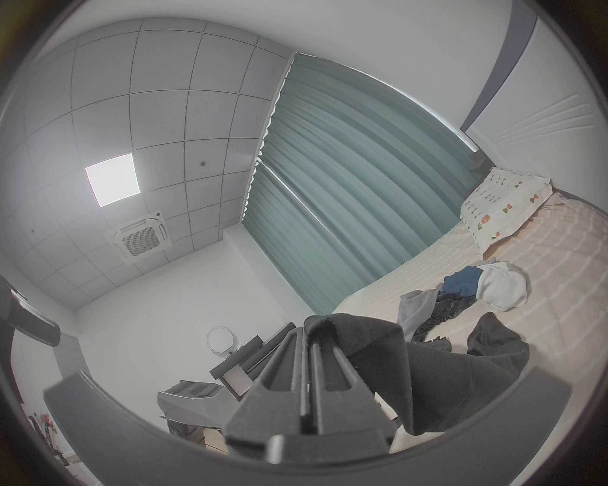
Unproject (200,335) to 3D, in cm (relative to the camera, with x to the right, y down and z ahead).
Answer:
(-181.5, 162.7, 236.8)

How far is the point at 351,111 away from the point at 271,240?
2.43 meters

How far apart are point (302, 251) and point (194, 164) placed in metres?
2.04

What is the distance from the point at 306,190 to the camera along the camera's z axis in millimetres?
2128

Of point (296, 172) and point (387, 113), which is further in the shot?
point (296, 172)

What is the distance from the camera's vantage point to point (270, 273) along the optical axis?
10.632 feet

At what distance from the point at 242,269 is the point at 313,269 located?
5.324 ft

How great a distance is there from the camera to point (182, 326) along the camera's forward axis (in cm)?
232.2

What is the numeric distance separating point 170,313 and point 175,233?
1471 mm

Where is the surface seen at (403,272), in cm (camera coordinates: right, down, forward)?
(78.3, 23.0, 114.7)

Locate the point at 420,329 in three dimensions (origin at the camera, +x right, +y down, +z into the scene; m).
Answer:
(0.416, 0.305, 0.465)

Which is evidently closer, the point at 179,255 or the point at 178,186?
the point at 178,186

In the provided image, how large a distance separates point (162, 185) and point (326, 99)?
2257mm

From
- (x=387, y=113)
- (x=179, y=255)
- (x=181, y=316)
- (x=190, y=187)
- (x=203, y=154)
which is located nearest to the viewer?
(x=387, y=113)

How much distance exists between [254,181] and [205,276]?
2.11 meters

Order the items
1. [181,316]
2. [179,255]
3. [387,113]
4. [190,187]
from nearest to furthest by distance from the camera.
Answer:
[387,113], [190,187], [181,316], [179,255]

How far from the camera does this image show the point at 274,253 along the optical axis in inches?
126.12

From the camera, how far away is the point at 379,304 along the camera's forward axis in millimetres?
1030

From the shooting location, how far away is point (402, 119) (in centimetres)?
111.3

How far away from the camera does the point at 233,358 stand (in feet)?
6.95

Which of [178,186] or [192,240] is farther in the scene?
[192,240]

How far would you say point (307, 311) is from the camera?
3088 millimetres

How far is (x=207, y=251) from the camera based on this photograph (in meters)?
3.29
